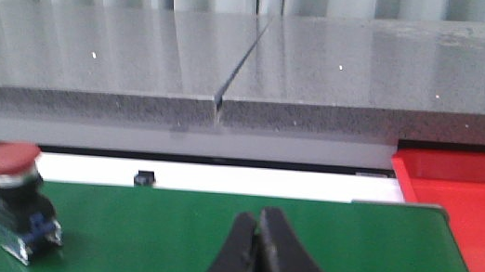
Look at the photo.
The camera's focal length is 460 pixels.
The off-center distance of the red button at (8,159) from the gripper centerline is 168 millimeters to the left.
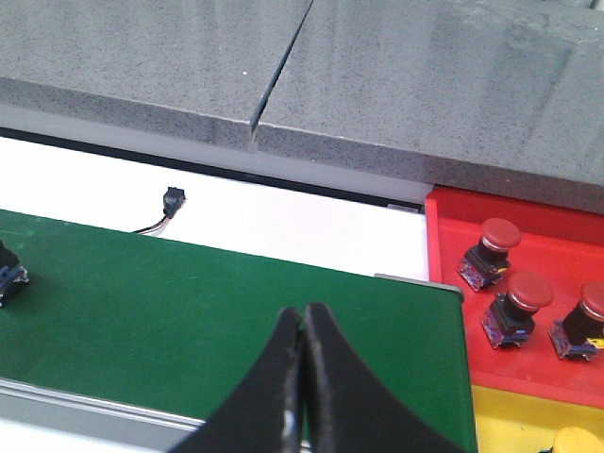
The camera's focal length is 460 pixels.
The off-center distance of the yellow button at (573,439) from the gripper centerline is 181 millimeters to the right.
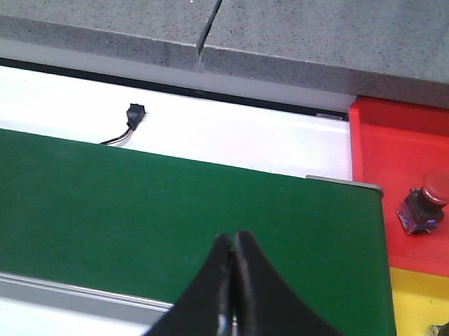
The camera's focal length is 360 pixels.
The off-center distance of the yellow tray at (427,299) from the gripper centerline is 193 millimeters to the right.
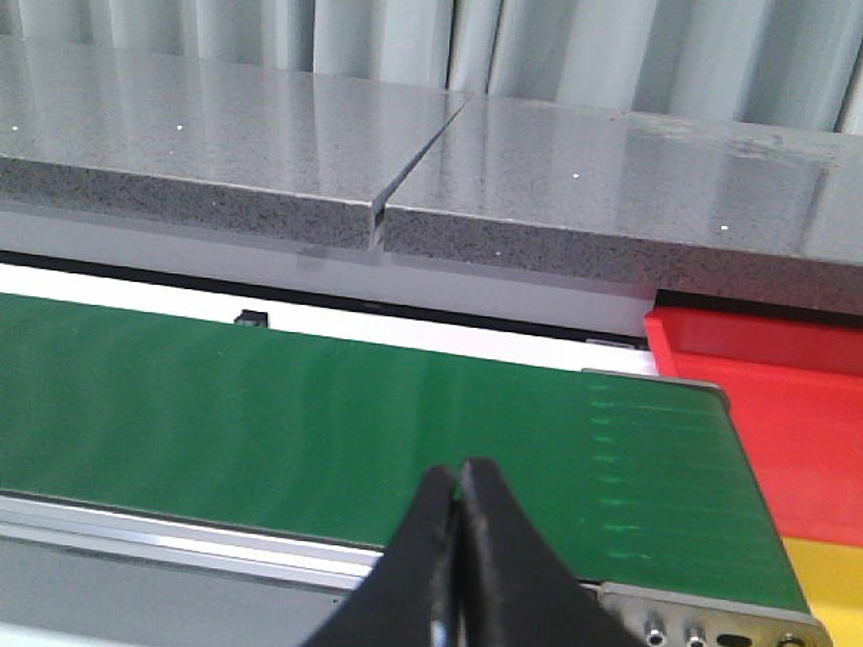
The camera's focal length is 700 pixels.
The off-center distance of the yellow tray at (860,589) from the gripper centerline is 188 millimeters to the right.
